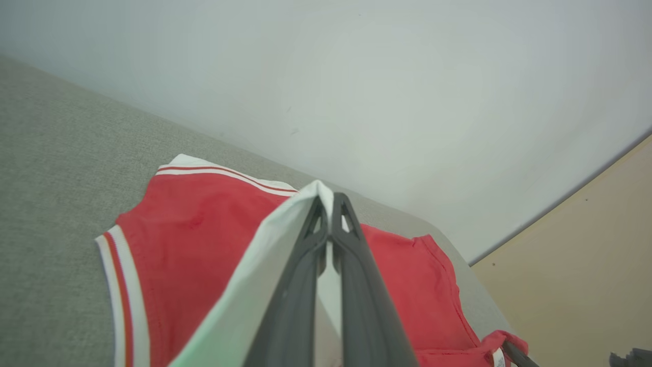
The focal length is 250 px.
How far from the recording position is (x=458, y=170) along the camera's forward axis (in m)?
0.722

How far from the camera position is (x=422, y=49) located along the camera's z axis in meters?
0.466

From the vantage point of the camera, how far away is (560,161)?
0.800 m

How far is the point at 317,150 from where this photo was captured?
0.540m

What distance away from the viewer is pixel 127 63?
1.140 ft

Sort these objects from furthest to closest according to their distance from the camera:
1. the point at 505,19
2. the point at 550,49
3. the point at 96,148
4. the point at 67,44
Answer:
1. the point at 550,49
2. the point at 505,19
3. the point at 67,44
4. the point at 96,148

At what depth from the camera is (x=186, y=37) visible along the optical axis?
351mm

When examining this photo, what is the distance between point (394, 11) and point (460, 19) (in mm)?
142

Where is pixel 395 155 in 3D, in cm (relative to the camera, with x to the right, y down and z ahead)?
(17.4, -10.0, 61.5)

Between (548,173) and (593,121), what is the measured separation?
0.202m

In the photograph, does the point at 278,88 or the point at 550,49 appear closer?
the point at 278,88

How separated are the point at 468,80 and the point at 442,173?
0.257 metres

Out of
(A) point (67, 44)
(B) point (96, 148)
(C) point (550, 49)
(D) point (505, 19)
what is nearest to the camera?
(B) point (96, 148)

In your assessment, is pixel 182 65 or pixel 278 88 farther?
pixel 278 88

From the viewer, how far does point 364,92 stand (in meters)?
0.488

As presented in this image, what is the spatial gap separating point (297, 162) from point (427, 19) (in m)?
0.363

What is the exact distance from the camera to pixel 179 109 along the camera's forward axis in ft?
1.334

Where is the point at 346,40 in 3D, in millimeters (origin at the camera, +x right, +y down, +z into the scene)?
(35, -266, 418)

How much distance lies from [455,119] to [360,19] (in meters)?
0.343

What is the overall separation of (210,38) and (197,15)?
0.032 meters

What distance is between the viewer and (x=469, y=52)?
0.495 meters

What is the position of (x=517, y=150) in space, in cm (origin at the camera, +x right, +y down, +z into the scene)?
(58.5, -13.8, 73.7)
